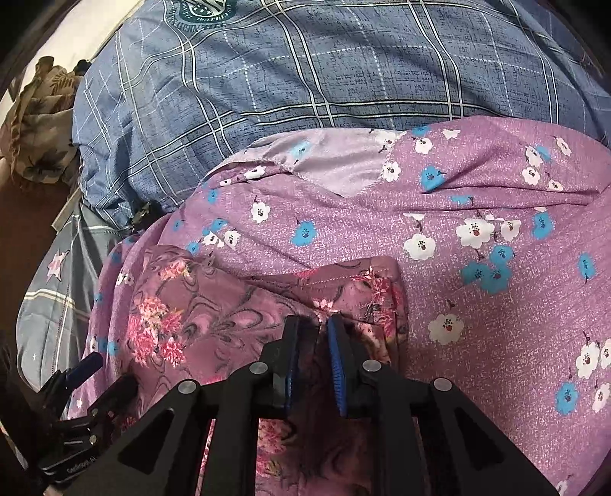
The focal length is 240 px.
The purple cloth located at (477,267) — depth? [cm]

Close to 11.6 centimetres.

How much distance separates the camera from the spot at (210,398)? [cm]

6.6 centimetres.

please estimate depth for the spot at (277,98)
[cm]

The depth is 21.5 centimetres.

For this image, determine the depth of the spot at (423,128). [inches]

7.0 inches.

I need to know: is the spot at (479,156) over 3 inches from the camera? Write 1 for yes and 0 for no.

1

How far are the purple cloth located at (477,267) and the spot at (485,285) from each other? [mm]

My estimate is 13 millimetres.

